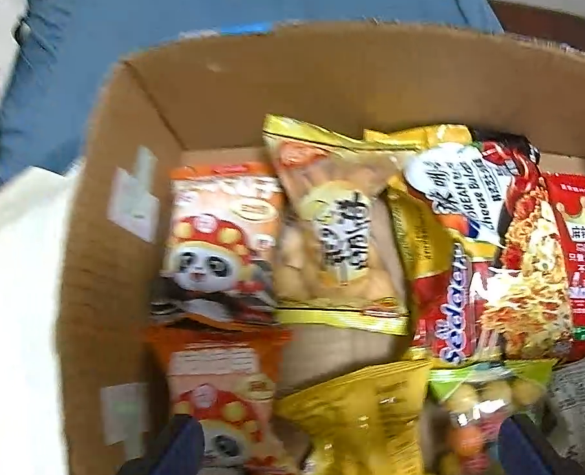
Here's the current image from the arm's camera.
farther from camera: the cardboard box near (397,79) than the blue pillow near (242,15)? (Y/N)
N
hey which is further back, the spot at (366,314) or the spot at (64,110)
the spot at (64,110)
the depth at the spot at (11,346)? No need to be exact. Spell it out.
twenty-seven centimetres
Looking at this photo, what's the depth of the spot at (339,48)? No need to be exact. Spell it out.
twenty-one centimetres
